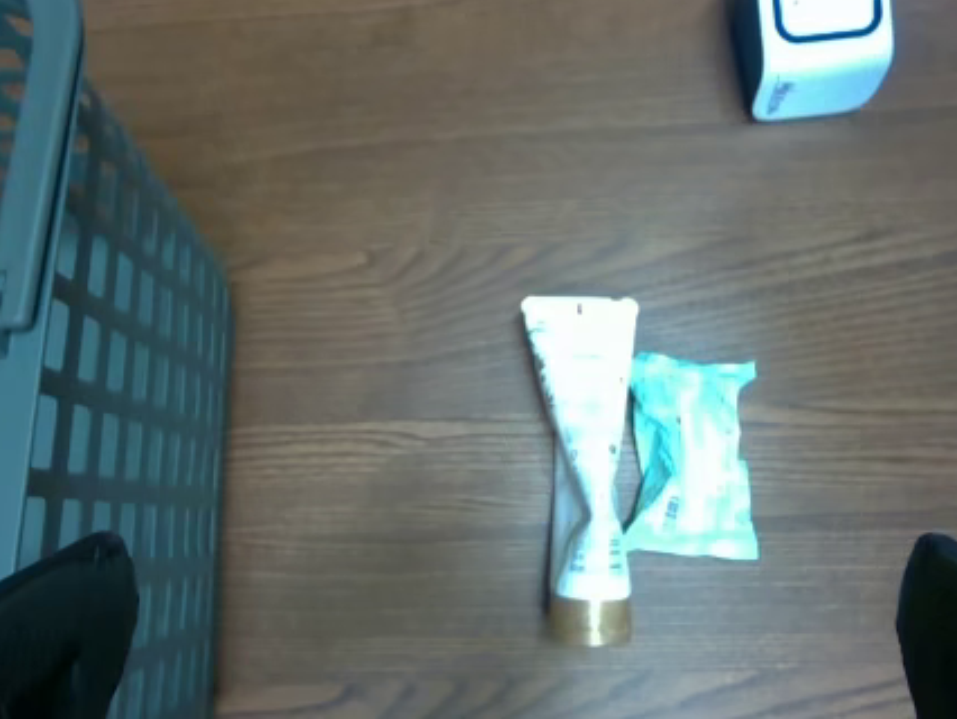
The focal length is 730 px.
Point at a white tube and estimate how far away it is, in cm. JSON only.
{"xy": [578, 326], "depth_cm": 47.2}
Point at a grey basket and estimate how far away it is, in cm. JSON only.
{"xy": [10, 304], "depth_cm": 22.7}
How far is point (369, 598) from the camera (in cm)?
46.5
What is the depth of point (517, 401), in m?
0.494
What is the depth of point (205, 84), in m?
0.571
